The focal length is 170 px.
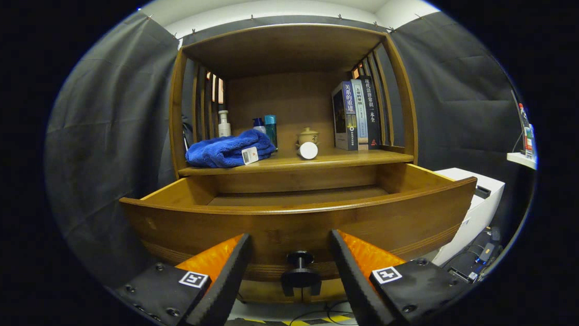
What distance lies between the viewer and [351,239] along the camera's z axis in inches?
4.98

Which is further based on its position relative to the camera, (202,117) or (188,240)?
(202,117)

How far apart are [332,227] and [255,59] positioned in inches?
24.50

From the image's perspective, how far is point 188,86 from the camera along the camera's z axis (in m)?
1.001

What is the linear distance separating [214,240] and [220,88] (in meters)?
0.665

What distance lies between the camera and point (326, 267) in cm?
15.1

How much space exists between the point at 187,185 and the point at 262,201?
8.15 inches

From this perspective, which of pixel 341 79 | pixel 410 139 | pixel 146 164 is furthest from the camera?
pixel 146 164

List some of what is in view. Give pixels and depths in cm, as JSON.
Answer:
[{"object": "cabinet", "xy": [292, 99], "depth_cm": 67.0}, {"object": "white round container", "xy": [308, 150], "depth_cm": 36.4}, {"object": "blue towel", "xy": [227, 150], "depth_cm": 32.3}, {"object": "countertop", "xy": [357, 157], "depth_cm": 35.9}, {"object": "wooden drawer", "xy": [295, 221], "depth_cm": 14.8}]

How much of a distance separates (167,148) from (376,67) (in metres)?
1.253

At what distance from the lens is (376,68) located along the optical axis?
0.436 metres

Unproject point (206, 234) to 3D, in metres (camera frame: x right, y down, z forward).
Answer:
(-0.090, 0.089, 0.154)

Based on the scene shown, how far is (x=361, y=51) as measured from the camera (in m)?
0.423

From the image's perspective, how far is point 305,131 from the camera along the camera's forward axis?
623mm

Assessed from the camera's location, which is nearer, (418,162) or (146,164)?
(146,164)

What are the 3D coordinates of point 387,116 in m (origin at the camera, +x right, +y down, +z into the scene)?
(0.284, -0.159, 0.417)

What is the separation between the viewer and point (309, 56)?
499 millimetres

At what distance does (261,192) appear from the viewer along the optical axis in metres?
0.517
